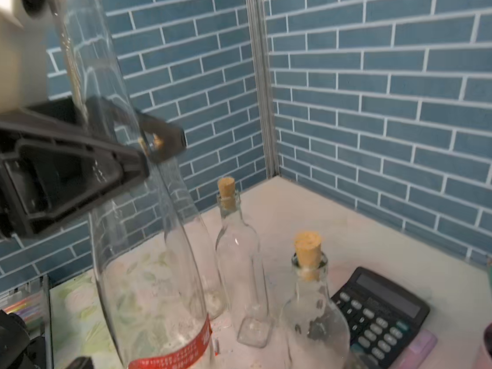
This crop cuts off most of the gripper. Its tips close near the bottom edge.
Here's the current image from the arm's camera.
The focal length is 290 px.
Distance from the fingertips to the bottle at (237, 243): 31.2 centimeters.
